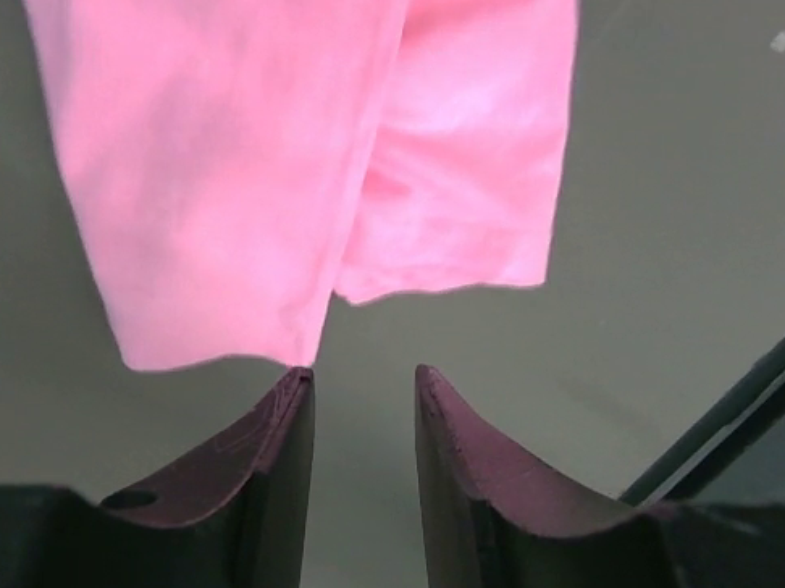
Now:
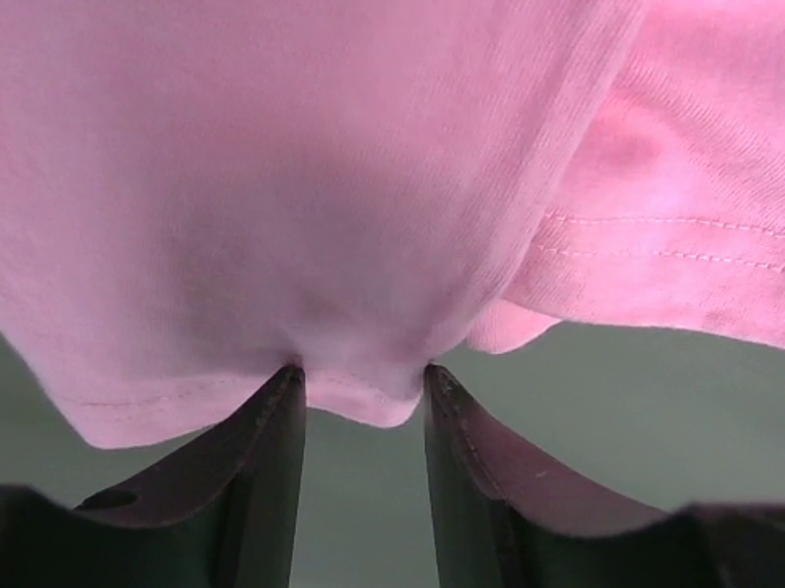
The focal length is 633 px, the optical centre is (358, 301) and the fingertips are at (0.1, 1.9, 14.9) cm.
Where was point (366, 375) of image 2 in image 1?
[292, 326]
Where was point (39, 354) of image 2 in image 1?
[107, 283]
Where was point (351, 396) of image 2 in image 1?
[282, 342]
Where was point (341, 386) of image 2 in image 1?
[276, 334]
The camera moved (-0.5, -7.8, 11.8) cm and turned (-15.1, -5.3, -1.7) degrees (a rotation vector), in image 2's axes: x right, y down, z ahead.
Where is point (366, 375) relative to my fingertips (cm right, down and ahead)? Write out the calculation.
Match in image 1: (292, 326)
Lens distortion: small
Corrected for the turn = (292, 326) rotated by (15.1, 5.3, 1.7) degrees = (352, 156)
Shift in y = 156 - 375 = -219 px
Pixels from centre = 156 - 301 = -145 px
Depth = (focal length · move down - pixels from centre · move ahead) / shift = (633 · (-7.8) - (-145) · 11.8) / (-219) = (-4937.4 - (-1711)) / (-219) = -3226.4 / (-219) = 14.7 cm
Right of the camera = (x - centre x) · depth / focal length = (366 - 358) · 14.7 / 633 = 0.2 cm
Down from the camera = (y - centre y) · depth / focal length = (375 - 301) · 14.7 / 633 = 1.7 cm
Offset = (right, down, depth) - fingertips = (0.2, 1.7, 14.7) - (0.1, 1.9, 14.9) = (0.1, -0.2, -0.2) cm
Between the fingers? yes
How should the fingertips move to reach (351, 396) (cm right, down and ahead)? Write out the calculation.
Match in image 1: (282, 342)
Lens distortion: small
Corrected for the turn = (282, 342) rotated by (15.1, 5.3, 1.7) degrees = (342, 172)
Shift in y = 172 - 396 = -224 px
Pixels from centre = 172 - 301 = -129 px
Depth = (focal length · move down - pixels from centre · move ahead) / shift = (633 · (-7.8) - (-129) · 11.8) / (-224) = (-4937.4 - (-1522.2)) / (-224) = -3415.2 / (-224) = 15.2 cm
Right of the camera = (x - centre x) · depth / focal length = (351 - 358) · 15.2 / 633 = -0.2 cm
Down from the camera = (y - centre y) · depth / focal length = (396 - 301) · 15.2 / 633 = 2.3 cm
Offset = (right, down, depth) - fingertips = (-0.2, 2.3, 15.2) - (0.1, 1.9, 14.9) = (-0.3, 0.4, 0.3) cm
Between the fingers? yes
